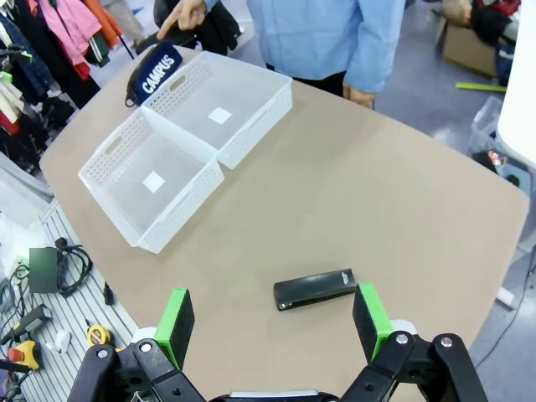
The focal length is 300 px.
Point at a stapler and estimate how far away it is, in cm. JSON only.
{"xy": [314, 289], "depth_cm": 40.2}
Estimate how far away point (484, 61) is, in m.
1.542
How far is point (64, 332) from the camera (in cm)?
62.4
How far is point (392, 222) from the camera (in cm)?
45.8
